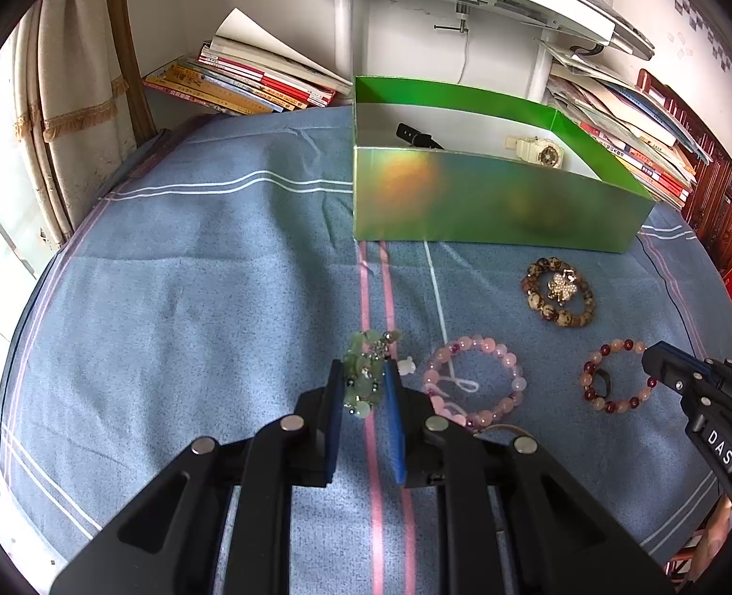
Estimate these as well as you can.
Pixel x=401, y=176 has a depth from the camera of 6.1 inches.
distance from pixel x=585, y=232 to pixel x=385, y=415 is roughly 8.4 inches
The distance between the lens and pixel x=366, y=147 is 5.5 inches.
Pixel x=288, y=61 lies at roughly 11.5 inches from the camera.
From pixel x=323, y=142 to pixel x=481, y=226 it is 8.1 inches.
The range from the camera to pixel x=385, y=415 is 5.2 inches.
